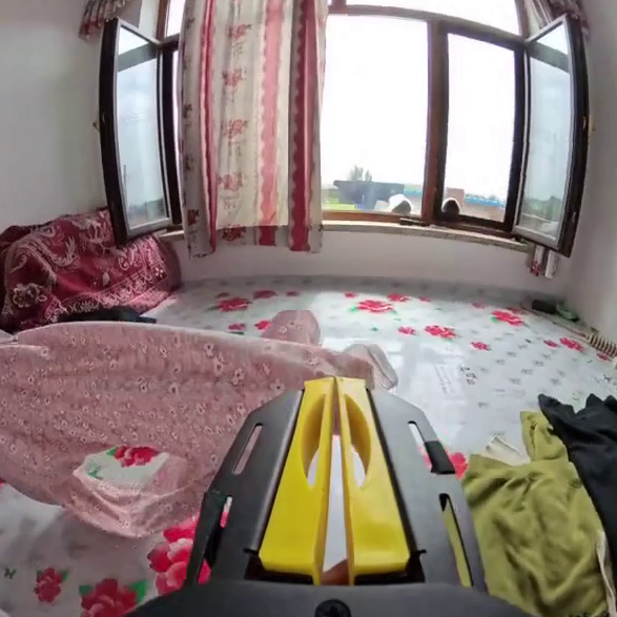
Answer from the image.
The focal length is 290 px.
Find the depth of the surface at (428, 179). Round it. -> 151cm
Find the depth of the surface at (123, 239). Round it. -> 133cm
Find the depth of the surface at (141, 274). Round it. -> 143cm
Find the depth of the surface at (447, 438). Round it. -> 55cm
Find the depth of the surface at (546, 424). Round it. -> 52cm
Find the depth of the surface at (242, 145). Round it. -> 137cm
